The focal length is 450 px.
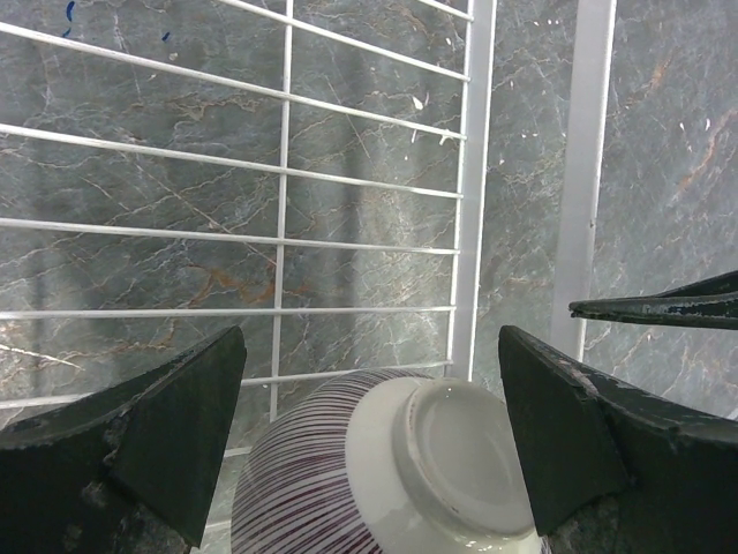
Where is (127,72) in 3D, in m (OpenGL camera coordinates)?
(-0.096, 0.079, -0.172)

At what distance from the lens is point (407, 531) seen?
0.356 feet

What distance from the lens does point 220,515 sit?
0.681 feet

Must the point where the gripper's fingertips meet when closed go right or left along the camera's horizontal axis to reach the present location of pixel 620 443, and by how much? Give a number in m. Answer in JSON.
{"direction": "right", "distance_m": 0.043}

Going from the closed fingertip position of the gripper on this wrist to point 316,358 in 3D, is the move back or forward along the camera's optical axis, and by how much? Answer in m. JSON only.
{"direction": "forward", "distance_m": 0.077}

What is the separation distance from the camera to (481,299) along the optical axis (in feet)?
0.925

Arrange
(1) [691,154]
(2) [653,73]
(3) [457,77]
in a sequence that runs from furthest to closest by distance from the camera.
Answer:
(1) [691,154], (2) [653,73], (3) [457,77]

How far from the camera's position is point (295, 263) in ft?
0.708

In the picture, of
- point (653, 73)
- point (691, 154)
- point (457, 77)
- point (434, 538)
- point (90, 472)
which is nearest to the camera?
point (90, 472)

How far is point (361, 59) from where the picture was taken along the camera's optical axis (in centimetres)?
22.3

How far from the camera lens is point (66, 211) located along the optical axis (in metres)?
0.166

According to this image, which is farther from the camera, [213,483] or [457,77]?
[457,77]

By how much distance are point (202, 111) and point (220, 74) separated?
0.059 ft

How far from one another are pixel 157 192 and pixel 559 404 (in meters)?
0.166

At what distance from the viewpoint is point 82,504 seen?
6.8 cm

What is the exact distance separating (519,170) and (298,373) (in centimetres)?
18.7

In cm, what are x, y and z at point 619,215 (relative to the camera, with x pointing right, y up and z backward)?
(19.2, 4.8, -35.1)

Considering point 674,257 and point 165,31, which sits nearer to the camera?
point 165,31

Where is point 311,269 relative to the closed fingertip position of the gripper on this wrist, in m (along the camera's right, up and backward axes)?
(-0.029, 0.022, -0.071)

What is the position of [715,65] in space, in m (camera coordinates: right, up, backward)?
(0.311, 0.193, -0.408)

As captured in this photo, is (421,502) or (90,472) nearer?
(90,472)

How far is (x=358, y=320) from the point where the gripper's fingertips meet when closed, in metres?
0.088

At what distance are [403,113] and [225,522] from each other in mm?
221

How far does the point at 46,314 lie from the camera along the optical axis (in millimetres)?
166

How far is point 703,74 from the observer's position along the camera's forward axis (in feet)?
1.310

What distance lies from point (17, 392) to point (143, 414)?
0.119 meters
